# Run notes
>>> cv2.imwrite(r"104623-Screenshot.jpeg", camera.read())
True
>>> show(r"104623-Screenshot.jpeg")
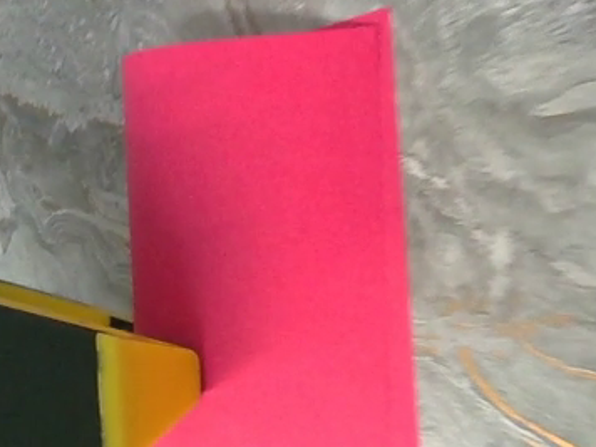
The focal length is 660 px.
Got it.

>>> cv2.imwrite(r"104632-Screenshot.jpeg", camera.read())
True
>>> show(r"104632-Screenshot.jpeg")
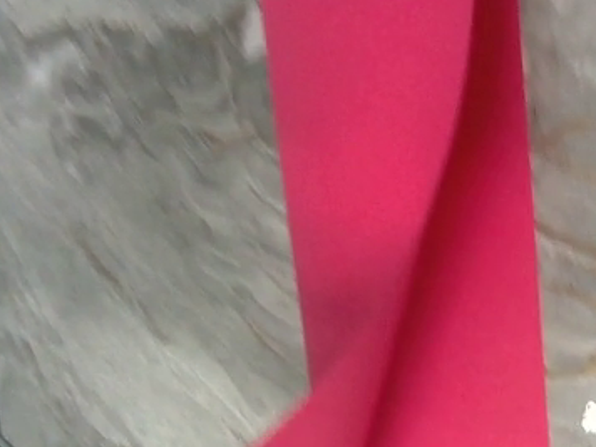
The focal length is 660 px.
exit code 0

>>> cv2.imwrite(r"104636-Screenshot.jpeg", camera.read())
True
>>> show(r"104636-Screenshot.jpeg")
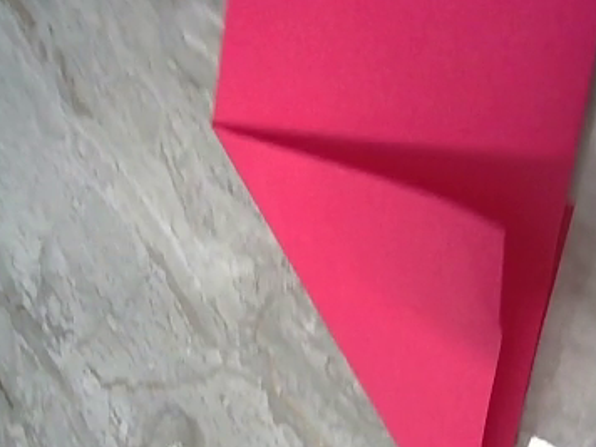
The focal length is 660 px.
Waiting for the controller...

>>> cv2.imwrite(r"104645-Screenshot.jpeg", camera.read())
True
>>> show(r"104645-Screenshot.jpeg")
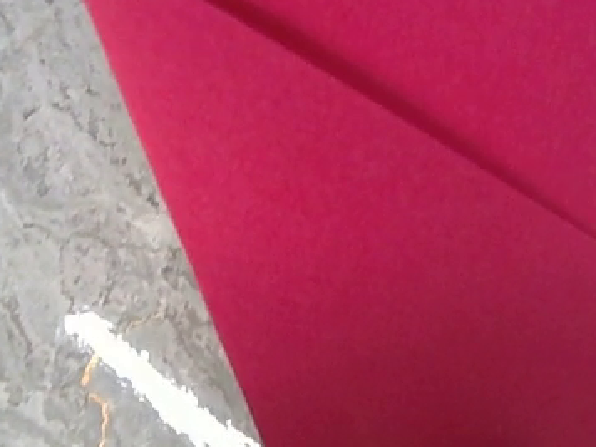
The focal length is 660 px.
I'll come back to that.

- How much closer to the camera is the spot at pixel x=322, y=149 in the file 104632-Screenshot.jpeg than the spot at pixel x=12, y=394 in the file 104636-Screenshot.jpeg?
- 9.4 cm
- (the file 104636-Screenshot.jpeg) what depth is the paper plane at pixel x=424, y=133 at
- about 15.3 cm
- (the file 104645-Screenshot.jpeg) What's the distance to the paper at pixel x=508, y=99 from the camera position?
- about 10.0 cm
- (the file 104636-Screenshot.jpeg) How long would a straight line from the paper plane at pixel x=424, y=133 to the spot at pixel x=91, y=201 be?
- about 15.3 cm
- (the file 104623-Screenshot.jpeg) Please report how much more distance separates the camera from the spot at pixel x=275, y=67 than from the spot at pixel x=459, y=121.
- about 3.0 cm
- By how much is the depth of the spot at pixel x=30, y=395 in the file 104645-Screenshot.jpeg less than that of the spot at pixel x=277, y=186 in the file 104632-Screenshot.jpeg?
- 10.1 cm
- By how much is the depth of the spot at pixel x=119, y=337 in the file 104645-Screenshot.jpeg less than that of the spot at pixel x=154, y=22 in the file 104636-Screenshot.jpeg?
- 10.8 cm
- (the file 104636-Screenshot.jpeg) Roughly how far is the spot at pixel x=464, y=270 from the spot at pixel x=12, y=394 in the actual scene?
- about 23.7 cm
